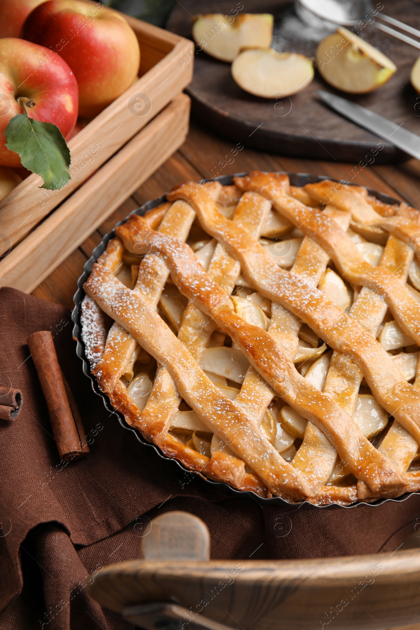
how far away is the green leaf with stem at <40, 149> from the cinnamon stick at <57, 397>
I need it in mm. Return JSON.
Answer:
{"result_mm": 154}
Would you say the pastry strip at <269, 358> is behind the cut apple wedge at <272, 72>, depth-wise, from the camera's view? Return JSON.
Answer:
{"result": false}
What is the depth value of the green leaf with stem at <40, 149>, in mm? Return JSON.
Answer:
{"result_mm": 452}
